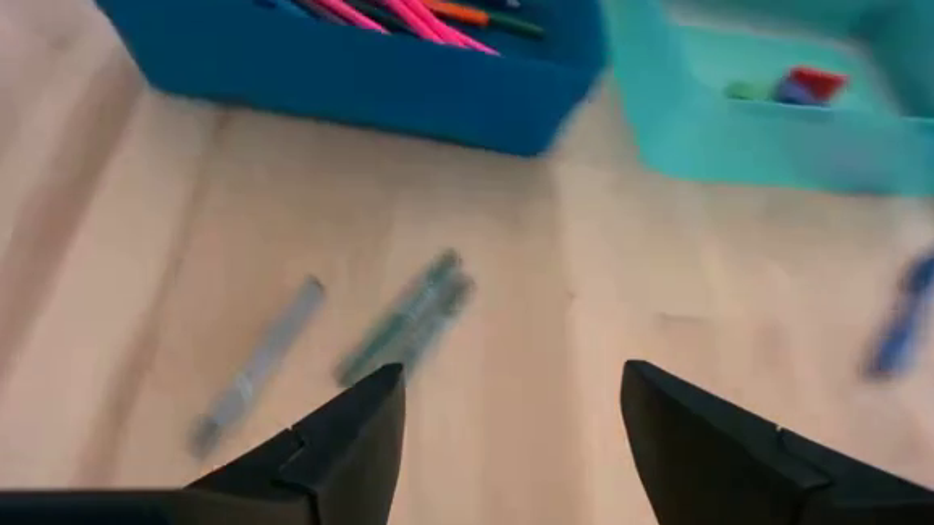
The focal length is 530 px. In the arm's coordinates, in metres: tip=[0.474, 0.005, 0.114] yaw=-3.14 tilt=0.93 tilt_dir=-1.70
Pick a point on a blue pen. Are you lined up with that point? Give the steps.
Blue pen: pixel (931, 268)
Spot straight below the gripper: (435, 493)
Offset right in the picture ≈ 0.306 m
Offset up in the picture ≈ 0.144 m
Picture right, in the arm's axes = (cos(yaw), sin(yaw)) = (cos(-3.14), sin(-3.14)) = (-1.000, -0.002)
Picture up, in the arm's axes = (-sin(yaw), cos(yaw)) = (0.002, -1.000)
Move = offset right × picture right + offset up × picture up = 0.306 × (-1.000, -0.002) + 0.144 × (0.002, -1.000) = (-0.306, -0.145) m
Target = tip + move = (0.474, 0.005) + (-0.306, -0.145) = (0.168, -0.140) m
Length of the move = √((-0.306)² + (-0.145)²) = 0.339 m
Lined up (within 0.02 m)? 0.339 ≥ 0.02, so no
